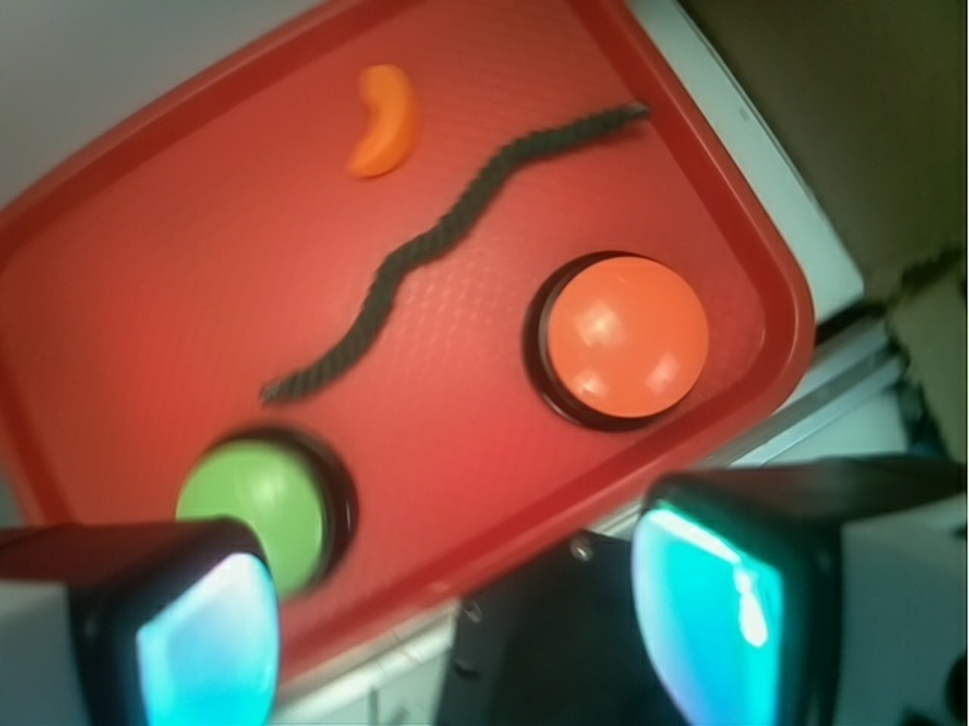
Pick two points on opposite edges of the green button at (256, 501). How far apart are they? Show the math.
Physical size ≈ 6.8 cm
Edges: (203, 460), (323, 552)
Size in the image = √((323 − 203)² + (552 − 460)²) = 151 px
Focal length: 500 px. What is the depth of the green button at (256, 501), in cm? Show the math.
Depth = focal length × physical size ÷ size in the image = 500 × 6.8 ÷ 151 = 22.5 cm
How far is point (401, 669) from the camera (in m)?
0.246
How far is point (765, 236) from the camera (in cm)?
24.0
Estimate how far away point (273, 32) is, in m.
0.261
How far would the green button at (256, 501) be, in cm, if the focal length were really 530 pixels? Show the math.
Depth = focal length × physical size ÷ size in the image = 530 × 6.8 ÷ 151 = 23.9 cm
